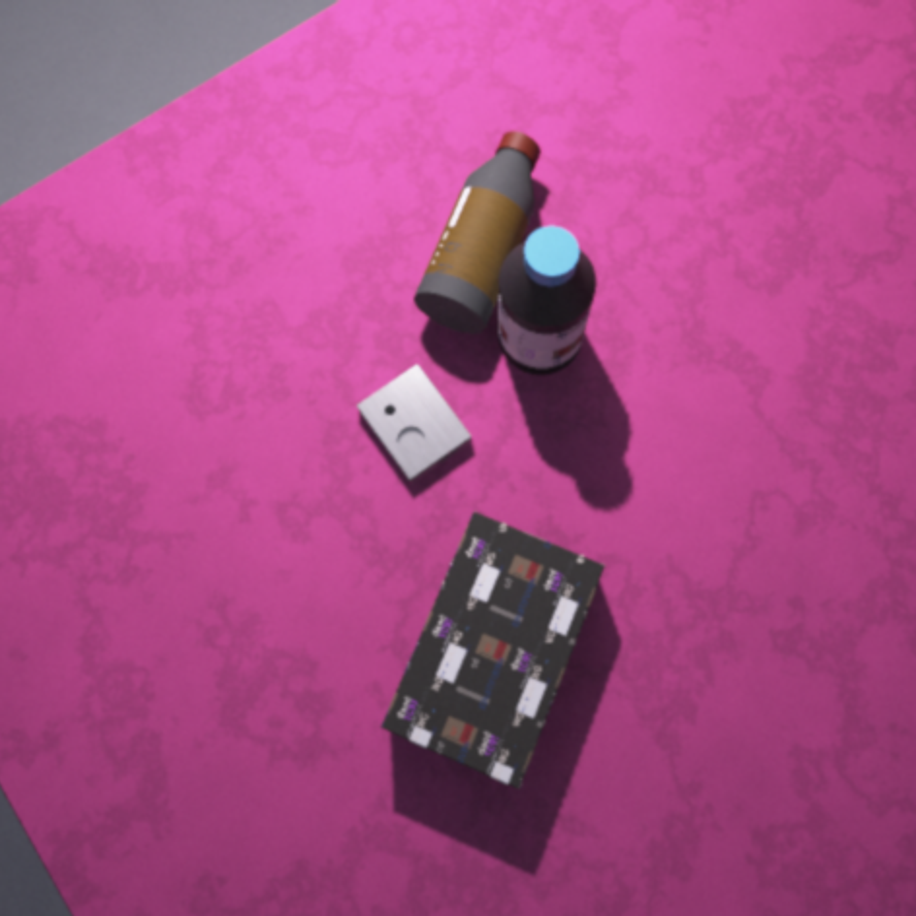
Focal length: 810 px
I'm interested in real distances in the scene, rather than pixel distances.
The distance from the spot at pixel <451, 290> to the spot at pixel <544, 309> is 0.077 m.
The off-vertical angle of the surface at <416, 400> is 90 deg.
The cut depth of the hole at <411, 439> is 0.004 m.
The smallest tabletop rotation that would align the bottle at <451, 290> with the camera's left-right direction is 68 deg.
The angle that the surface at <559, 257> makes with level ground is 0 deg.
